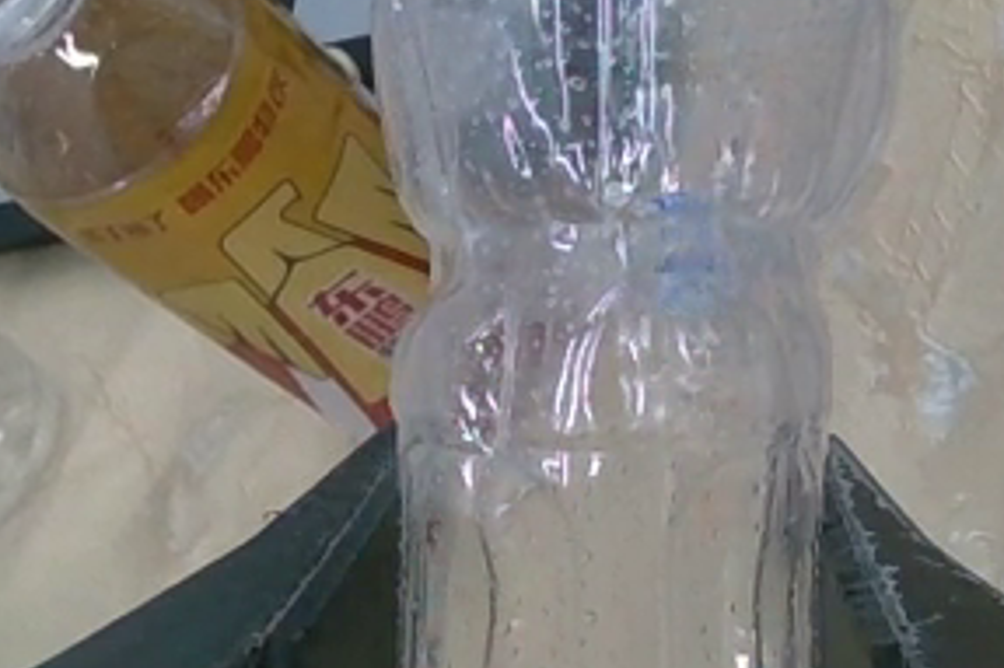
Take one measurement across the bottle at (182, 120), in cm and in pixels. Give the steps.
Real size ≈ 6.0 cm
Edges: (70, 243), (280, 14)
Apparent size = √((280 − 70)² + (243 − 14)²) = 311 px
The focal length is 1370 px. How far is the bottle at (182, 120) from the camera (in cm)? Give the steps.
Depth = focal length × real size ÷ apparent size = 1370 × 6.0 ÷ 311 = 26.4 cm
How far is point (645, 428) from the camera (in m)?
0.101
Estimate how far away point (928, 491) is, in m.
0.315
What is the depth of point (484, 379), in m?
0.104
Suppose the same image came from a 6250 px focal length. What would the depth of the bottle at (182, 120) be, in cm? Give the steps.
Depth = focal length × real size ÷ apparent size = 6250 × 6.0 ÷ 311 = 120.6 cm
